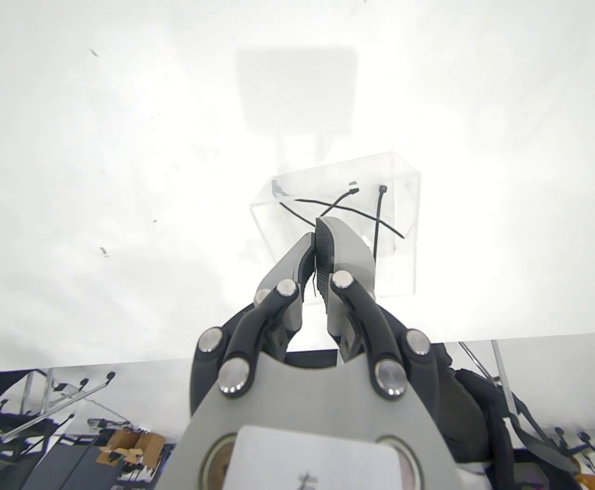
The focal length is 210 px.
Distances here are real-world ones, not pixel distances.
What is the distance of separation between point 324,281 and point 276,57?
0.124m

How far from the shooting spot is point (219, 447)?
0.151 ft

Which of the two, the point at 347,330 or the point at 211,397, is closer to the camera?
the point at 211,397

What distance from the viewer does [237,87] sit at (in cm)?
12.1

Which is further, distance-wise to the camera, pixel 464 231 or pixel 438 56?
pixel 464 231

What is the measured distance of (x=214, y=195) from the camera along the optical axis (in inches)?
6.37

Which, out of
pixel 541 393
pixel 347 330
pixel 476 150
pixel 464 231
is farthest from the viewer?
pixel 541 393

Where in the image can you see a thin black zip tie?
(349, 209)

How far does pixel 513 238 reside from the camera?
0.169m

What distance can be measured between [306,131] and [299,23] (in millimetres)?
50

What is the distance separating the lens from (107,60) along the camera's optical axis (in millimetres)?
116

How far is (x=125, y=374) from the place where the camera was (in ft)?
6.606

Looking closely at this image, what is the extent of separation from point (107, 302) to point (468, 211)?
0.391 metres

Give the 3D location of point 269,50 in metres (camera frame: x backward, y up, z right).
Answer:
(-0.111, 0.096, -0.025)

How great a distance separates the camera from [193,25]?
0.107m

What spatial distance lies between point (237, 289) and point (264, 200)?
120 millimetres

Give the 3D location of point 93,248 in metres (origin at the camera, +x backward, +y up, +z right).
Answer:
(-0.200, -0.018, -0.214)

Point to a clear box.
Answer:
(401, 184)

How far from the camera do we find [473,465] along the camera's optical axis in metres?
0.678
